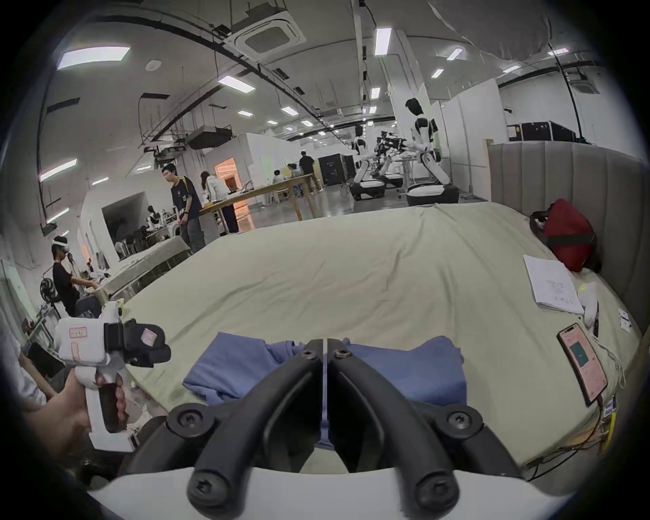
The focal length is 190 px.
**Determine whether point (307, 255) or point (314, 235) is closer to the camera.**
Point (307, 255)

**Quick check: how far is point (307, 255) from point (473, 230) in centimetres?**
62.4 centimetres

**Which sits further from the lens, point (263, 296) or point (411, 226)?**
Point (411, 226)

